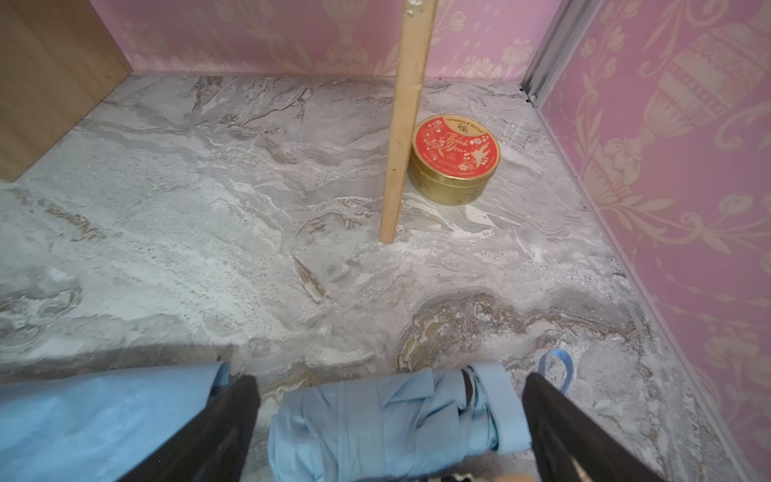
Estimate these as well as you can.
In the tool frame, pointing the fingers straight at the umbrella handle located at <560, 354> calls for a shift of 14.2 centimetres to the right and 9.2 centimetres down.
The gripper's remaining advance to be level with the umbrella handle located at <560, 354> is 9.7 centimetres.
